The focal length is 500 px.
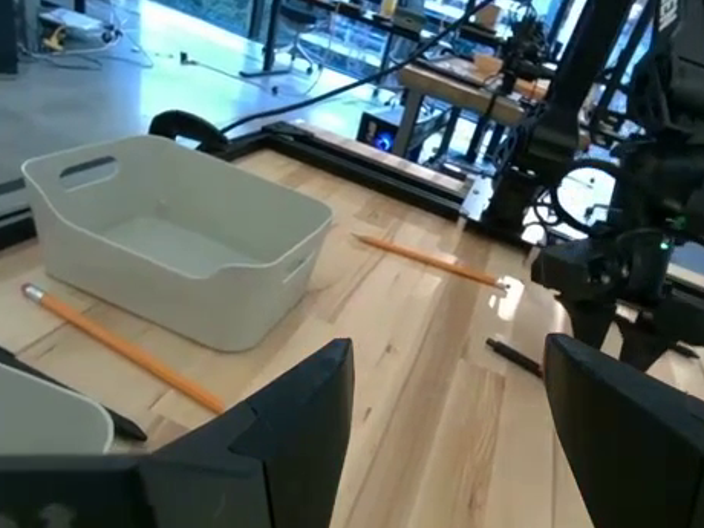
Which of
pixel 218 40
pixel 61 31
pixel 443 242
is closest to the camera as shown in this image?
pixel 443 242

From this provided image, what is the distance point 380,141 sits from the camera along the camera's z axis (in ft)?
8.348

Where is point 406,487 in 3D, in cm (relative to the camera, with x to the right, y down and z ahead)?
(3.4, 13.8, 30.1)

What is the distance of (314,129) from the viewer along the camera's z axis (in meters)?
0.873

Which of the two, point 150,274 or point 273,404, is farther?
point 150,274

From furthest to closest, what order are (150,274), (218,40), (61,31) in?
1. (218,40)
2. (61,31)
3. (150,274)

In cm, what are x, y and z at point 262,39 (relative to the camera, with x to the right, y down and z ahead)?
(-81.4, -207.8, 470.2)

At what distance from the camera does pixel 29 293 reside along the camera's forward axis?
367 mm

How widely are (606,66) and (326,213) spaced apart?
1.233ft

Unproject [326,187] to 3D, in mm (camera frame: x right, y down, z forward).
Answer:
(-32, -102, 675)

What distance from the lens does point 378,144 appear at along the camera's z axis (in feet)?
8.372

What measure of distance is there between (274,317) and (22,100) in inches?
122.15

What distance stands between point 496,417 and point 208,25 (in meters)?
5.264

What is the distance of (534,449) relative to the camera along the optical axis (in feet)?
1.153

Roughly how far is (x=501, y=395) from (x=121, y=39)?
4647mm

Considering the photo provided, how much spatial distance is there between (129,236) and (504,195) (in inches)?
17.82

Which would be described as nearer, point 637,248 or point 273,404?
point 273,404

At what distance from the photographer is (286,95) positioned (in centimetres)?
418.3

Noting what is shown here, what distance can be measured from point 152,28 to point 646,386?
5.226m

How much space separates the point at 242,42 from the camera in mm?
4767

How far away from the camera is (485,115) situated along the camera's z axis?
1751 mm

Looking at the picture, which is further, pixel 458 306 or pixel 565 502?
pixel 458 306

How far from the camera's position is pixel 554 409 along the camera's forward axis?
0.312 ft
